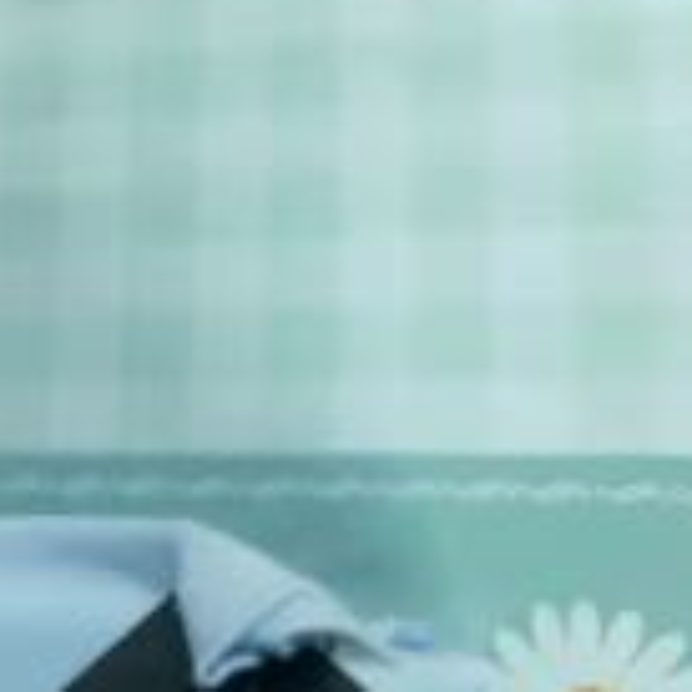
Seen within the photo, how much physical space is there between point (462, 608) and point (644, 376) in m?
0.142

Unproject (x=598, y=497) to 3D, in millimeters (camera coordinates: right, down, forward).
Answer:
(119, 73, 570)

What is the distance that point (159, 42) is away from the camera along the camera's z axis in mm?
658

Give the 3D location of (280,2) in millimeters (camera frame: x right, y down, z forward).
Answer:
(-38, -193, 661)

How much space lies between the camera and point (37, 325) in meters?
0.624

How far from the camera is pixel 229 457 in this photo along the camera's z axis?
0.596 m

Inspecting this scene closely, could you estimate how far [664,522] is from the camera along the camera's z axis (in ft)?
1.848

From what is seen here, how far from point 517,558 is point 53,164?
13.04 inches

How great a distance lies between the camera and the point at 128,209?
63.4 centimetres

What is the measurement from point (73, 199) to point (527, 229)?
0.247m

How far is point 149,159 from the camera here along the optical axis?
2.100ft

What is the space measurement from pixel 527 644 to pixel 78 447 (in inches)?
9.79

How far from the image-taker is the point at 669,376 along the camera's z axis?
1.904 ft

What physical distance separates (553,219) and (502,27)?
11.2 cm

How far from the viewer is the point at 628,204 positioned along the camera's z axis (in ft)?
1.985

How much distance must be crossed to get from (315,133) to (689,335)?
21.7cm

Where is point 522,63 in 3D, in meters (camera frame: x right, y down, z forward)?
(0.092, -0.149, 0.634)

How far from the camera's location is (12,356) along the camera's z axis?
24.46 inches
